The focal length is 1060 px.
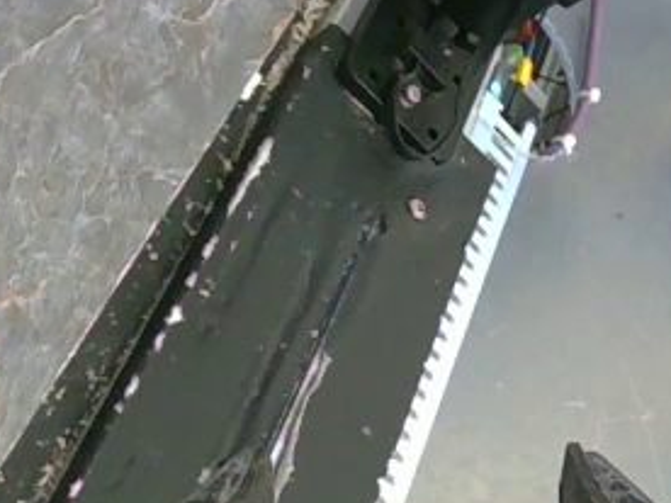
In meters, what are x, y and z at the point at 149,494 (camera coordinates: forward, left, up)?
(0.365, 0.064, -0.084)

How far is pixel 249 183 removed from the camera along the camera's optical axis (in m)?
0.436

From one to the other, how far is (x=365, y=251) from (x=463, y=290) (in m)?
0.059

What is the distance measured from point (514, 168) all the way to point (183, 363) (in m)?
0.233

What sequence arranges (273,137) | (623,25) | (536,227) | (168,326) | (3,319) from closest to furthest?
(3,319) → (168,326) → (273,137) → (536,227) → (623,25)

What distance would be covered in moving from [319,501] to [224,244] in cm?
10.7

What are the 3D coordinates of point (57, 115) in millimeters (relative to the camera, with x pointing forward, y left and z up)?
(390, 98, 48)

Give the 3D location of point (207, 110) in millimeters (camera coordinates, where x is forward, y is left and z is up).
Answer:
(435, 50, 56)

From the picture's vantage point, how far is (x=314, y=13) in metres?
0.491

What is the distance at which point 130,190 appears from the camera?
1.312 ft

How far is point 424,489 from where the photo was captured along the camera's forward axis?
443mm

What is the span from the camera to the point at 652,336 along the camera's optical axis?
1.926 feet

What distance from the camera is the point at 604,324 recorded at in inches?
22.04

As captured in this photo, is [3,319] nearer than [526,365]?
Yes

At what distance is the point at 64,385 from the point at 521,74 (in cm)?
32.2

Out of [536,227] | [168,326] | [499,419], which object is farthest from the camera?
[536,227]

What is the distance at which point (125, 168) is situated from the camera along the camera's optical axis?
402 mm

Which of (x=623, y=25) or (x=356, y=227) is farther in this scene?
(x=623, y=25)

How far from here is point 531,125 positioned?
1.866 feet

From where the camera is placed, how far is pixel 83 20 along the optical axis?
1.347 feet

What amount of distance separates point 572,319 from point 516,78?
0.135 metres

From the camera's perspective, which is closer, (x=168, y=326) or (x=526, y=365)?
(x=168, y=326)

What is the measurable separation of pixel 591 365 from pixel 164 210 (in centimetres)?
25.1
